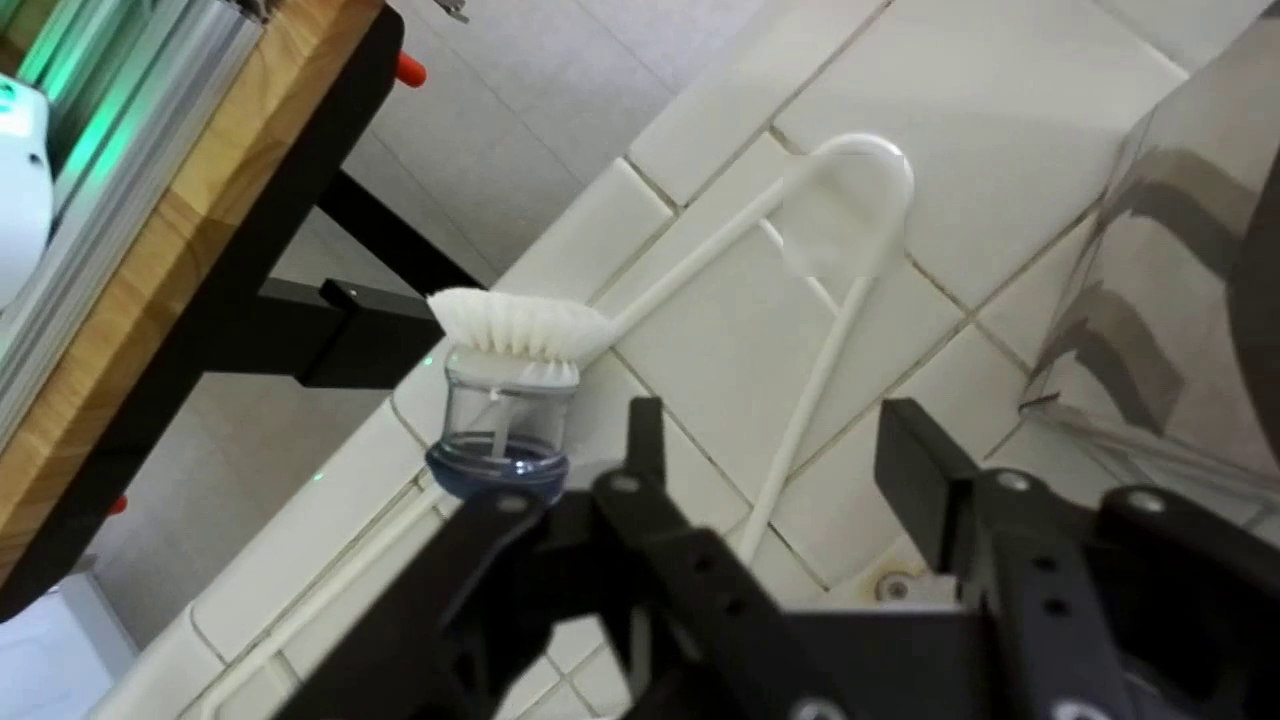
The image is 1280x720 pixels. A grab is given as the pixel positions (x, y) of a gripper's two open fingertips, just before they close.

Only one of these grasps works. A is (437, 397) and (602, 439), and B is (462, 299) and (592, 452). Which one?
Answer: A

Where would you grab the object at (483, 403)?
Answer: [[541, 504], [544, 280]]

